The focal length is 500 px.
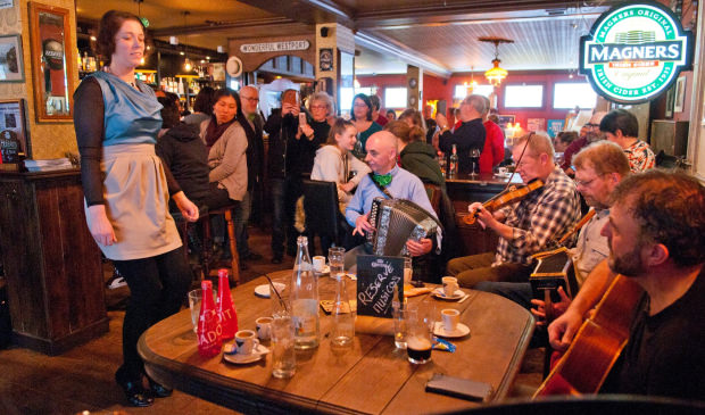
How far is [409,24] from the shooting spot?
7832 mm

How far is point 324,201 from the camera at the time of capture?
3.82 meters

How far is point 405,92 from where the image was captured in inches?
756

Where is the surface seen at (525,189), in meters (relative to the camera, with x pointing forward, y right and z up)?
(2.79, 0.97, 0.10)

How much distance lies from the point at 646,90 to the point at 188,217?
317cm

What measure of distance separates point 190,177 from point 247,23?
5.70 metres

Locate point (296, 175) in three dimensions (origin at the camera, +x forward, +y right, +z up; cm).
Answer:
(480, -54, 31)

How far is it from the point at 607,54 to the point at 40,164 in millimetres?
3853

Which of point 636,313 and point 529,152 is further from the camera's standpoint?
point 529,152

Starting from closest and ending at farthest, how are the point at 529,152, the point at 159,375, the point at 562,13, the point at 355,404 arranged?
1. the point at 355,404
2. the point at 159,375
3. the point at 529,152
4. the point at 562,13

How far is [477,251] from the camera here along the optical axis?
440 cm

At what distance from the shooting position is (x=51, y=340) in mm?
2980

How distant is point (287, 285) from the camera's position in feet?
6.88

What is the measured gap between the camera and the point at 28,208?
2908 mm

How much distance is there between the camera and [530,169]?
9.16 ft

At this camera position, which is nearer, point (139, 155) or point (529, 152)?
point (139, 155)

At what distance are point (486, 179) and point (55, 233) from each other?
3377mm

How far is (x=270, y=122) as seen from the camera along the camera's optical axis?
5070mm

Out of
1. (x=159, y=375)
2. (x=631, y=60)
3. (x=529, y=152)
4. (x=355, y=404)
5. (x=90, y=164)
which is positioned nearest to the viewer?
(x=355, y=404)

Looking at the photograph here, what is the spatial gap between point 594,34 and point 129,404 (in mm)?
3839

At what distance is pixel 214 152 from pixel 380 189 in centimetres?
174

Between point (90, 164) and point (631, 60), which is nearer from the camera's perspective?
point (90, 164)

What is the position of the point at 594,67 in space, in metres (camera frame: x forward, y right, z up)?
(3.73, 1.80, 1.04)
